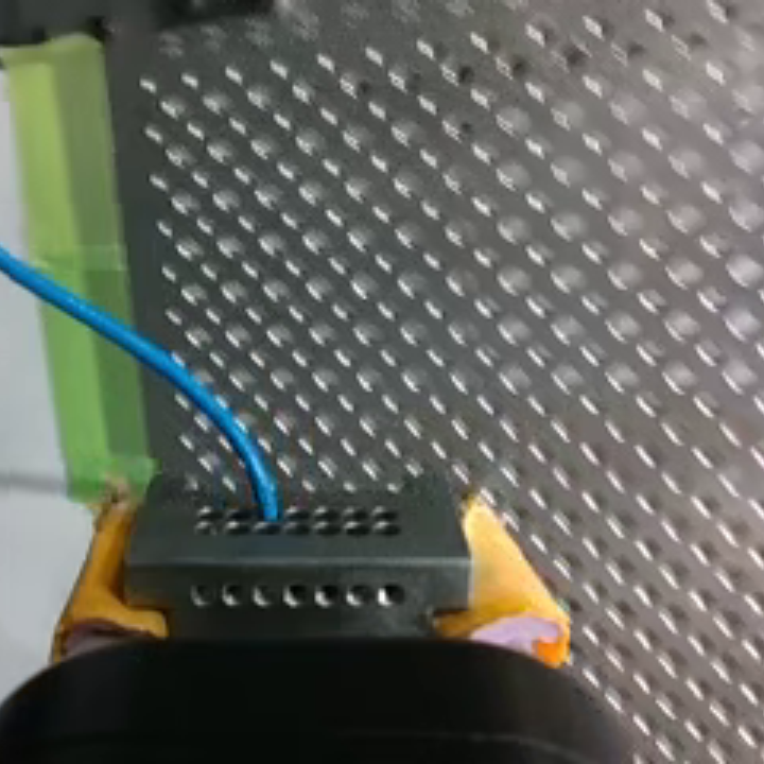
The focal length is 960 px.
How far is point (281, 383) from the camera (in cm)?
42.2
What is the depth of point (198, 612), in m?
0.110
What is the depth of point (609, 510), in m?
0.384
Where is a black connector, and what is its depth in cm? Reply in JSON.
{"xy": [304, 574], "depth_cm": 10.7}
